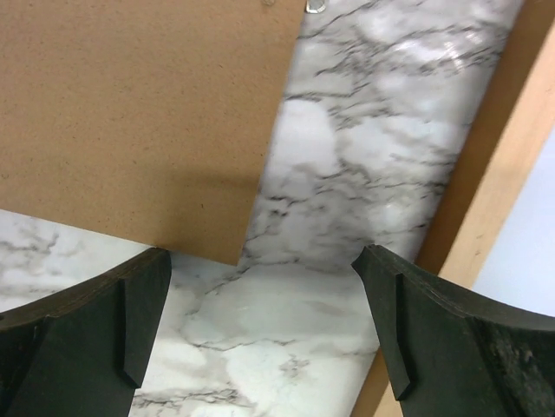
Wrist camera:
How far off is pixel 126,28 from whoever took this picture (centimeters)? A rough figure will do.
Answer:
Roughly 11 centimeters.
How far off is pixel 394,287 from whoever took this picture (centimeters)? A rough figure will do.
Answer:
Roughly 11 centimeters.
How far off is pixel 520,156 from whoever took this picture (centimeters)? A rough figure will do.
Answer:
Roughly 12 centimeters.
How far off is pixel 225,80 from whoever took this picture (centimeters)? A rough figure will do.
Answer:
Roughly 12 centimeters.
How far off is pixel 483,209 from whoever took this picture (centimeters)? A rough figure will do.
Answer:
Roughly 12 centimeters.
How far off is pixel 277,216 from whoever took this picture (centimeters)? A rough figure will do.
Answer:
Roughly 15 centimeters.
